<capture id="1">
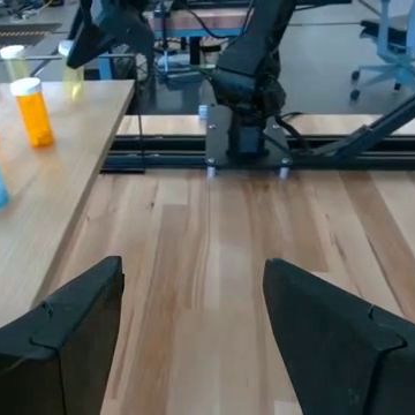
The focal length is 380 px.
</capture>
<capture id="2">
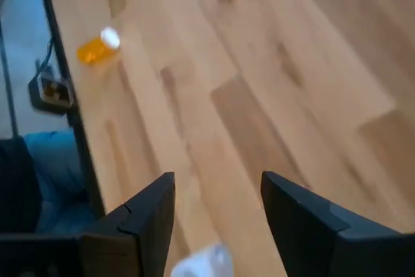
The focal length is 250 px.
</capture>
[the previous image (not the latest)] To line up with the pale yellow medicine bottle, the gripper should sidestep left.
